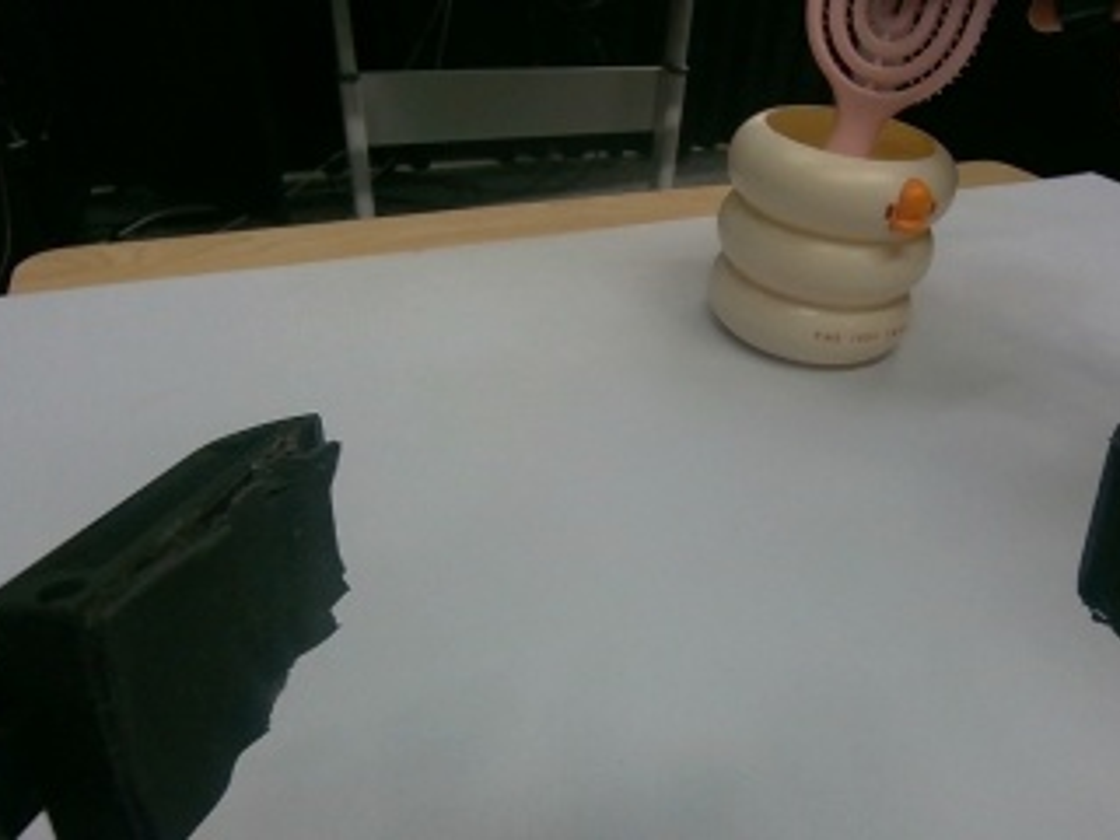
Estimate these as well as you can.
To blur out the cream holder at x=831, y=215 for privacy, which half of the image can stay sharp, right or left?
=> left
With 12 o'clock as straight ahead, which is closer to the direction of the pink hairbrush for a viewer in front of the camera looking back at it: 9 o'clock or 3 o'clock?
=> 9 o'clock
